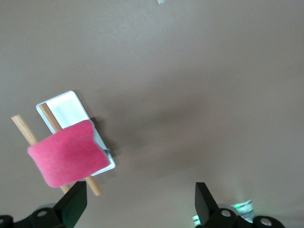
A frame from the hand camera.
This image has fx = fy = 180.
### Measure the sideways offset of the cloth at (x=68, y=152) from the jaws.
My estimate is 6.6 in left.

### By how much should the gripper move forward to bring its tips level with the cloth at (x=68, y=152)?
8.4 in in the pointing direction.

